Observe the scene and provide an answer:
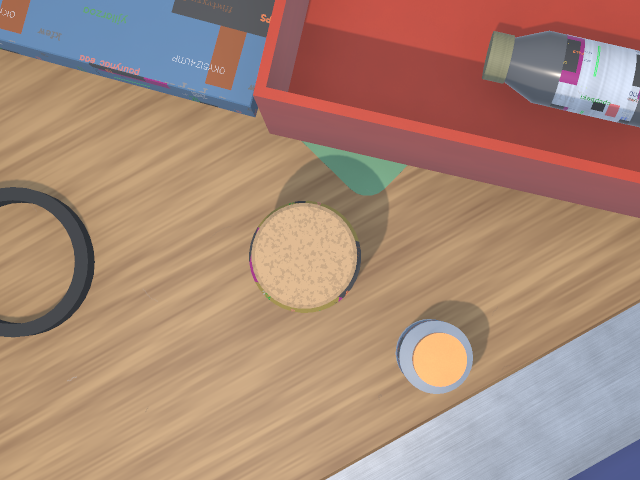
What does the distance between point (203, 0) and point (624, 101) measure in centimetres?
25.8

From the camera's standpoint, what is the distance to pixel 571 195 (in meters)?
0.84

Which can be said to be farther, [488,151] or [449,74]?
[449,74]

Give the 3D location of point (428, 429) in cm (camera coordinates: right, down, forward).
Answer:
(12.4, 21.7, 160.1)

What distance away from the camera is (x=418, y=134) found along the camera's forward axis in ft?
2.35

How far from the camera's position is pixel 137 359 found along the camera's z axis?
0.88m

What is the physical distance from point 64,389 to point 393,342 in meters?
0.21

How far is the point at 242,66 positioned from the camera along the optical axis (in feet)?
2.74

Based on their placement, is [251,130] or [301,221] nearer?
[301,221]

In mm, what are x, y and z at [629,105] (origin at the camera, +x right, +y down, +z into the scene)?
(185, -80, 837)

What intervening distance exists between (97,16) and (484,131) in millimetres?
248

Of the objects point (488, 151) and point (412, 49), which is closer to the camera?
point (488, 151)

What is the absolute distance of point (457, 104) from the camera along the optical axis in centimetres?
87.9

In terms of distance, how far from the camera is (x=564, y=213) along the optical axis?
879 mm

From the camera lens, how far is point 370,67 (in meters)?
0.88

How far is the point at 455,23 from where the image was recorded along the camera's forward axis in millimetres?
881

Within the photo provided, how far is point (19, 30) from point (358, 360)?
0.29m

